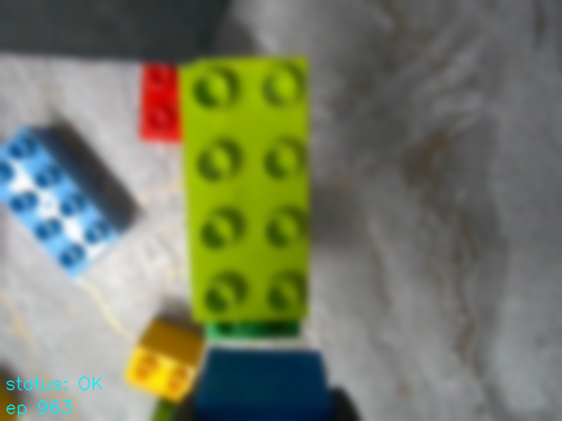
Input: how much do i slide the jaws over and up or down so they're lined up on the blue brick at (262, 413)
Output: 1 millimeter to the left, 12 millimeters up.
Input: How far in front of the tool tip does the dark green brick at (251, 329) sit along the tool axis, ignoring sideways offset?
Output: 20 millimeters.
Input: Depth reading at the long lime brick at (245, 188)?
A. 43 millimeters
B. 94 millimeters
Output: B.
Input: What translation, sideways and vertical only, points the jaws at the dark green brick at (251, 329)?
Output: 5 millimeters to the left, 8 millimeters up.
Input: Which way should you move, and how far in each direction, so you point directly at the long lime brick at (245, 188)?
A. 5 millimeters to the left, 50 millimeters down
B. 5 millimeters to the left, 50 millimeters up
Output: B.
